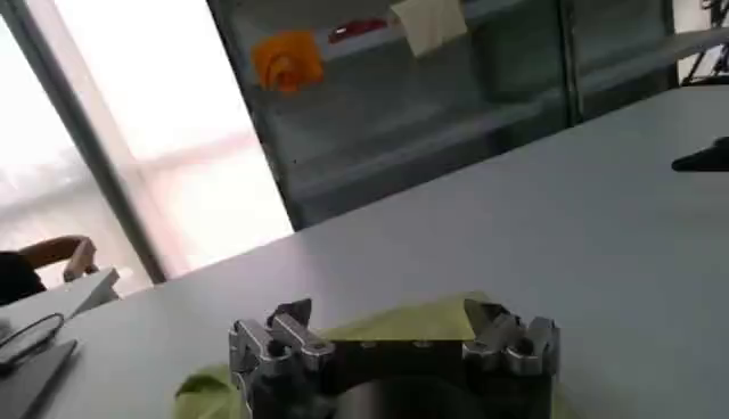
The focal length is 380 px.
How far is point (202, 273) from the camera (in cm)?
58.7
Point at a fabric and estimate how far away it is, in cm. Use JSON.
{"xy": [287, 60], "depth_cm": 103.1}
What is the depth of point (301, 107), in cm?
143.7
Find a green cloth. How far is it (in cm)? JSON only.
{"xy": [434, 320], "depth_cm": 31.5}
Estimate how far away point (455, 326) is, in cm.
30.3
